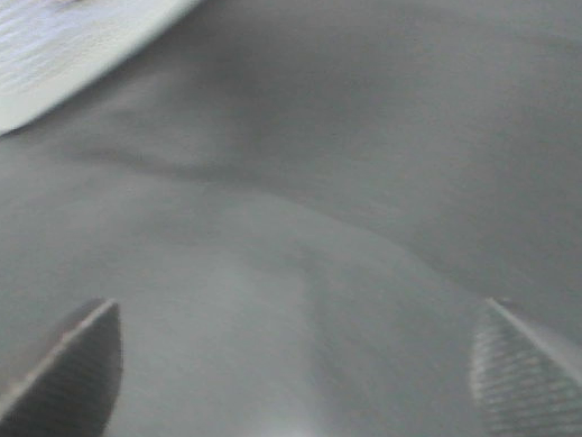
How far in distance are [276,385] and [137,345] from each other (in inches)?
4.14

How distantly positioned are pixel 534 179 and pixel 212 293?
26.5cm

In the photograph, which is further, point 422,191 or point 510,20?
point 510,20

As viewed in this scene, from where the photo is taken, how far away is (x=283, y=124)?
514 mm

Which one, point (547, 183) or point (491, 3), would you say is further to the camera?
point (491, 3)

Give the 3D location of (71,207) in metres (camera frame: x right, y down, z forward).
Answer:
(-0.190, -0.010, 0.491)

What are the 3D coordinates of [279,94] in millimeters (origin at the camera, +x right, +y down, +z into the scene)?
(-11, -119, 538)

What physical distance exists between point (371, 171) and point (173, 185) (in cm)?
17.2

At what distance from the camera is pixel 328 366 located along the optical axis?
376 millimetres

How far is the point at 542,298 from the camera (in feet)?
1.258

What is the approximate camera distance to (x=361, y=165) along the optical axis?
1.550ft

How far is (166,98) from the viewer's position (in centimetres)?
56.2

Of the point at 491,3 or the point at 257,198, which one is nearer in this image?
the point at 257,198

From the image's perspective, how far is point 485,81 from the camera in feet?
1.679

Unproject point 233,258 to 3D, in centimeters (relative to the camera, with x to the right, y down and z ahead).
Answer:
(-4.4, 3.1, 43.4)

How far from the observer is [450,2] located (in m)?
0.587

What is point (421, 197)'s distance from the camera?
0.445m

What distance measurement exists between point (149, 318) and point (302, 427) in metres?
0.137

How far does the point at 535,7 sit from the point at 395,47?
0.151 m

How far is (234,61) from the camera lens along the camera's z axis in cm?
57.8

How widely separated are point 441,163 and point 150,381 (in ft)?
0.915
